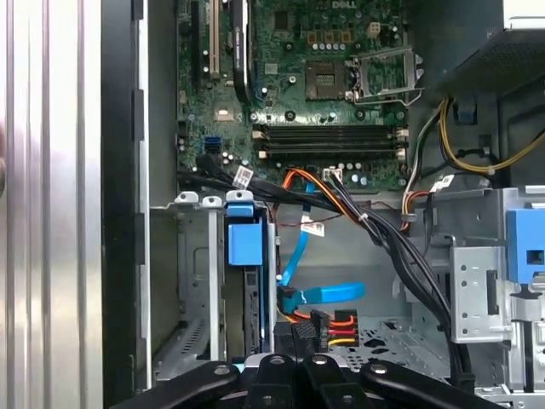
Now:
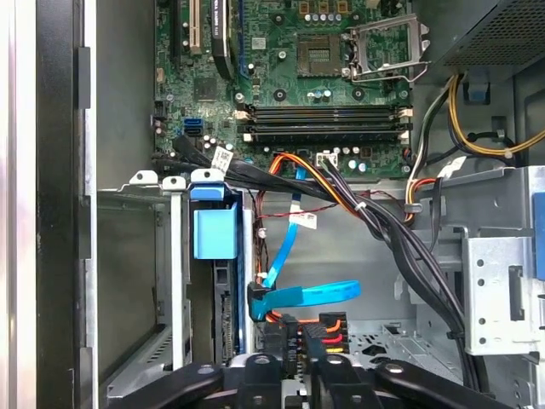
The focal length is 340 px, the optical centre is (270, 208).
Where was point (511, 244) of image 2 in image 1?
[488, 253]
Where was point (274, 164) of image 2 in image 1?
[287, 179]
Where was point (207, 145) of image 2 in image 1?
[225, 161]
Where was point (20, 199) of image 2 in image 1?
[53, 208]
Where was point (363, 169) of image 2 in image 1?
[364, 183]
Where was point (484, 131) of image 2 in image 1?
[472, 148]
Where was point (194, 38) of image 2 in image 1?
[214, 65]
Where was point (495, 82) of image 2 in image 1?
[481, 104]
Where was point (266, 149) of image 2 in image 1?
[278, 164]
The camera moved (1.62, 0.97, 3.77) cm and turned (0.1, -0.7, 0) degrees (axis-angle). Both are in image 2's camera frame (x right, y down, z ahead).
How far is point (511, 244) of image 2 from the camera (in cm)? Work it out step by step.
Same point in image 1: (488, 253)
Lens distortion: small
Without the rotation = (488, 253) rotated by (-0.1, 0.7, 0) degrees = (494, 254)
Parallax in x = 494 - 511 = -17 px
Pixels from centre = 494 - 270 = 224 px
Depth = (focal length × move right - pixels from centre × move ahead) / parallax = (340 × 1.62 - 224 × 3.77) / (-17) = (550.8 - 844.48) / (-17) = -293.68 / (-17) = 17.3 cm
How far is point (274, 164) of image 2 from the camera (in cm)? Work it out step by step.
Same point in image 1: (287, 179)
Lens distortion: small
Without the rotation = (287, 179) rotated by (-0.1, 0.7, 0) degrees = (291, 180)
Parallax in x = 291 - 274 = 17 px
Pixels from centre = 291 - 270 = 21 px
Depth = (focal length × move right - pixels from centre × move ahead) / parallax = (340 × 1.62 - 21 × 3.77) / 17 = (550.8 - 79.17) / 17 = 471.63 / 17 = 27.7 cm
